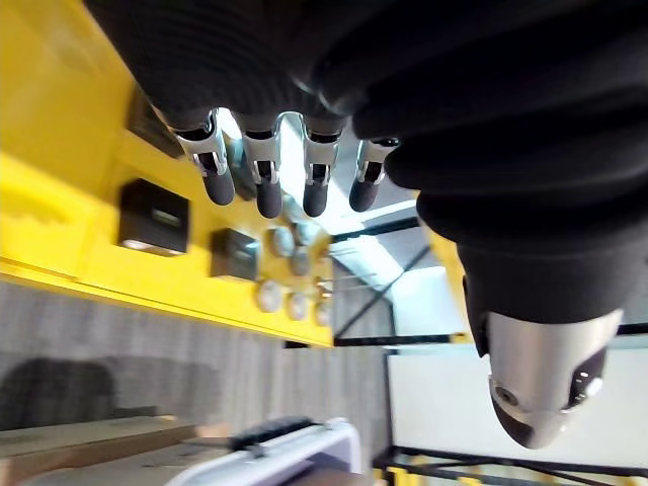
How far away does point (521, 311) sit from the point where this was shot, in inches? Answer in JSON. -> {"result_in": 2.8}
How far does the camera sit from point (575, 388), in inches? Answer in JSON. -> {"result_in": 3.2}
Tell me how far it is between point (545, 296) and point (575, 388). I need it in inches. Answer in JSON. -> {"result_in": 1.4}
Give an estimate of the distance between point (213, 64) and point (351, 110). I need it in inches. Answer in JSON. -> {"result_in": 1.2}
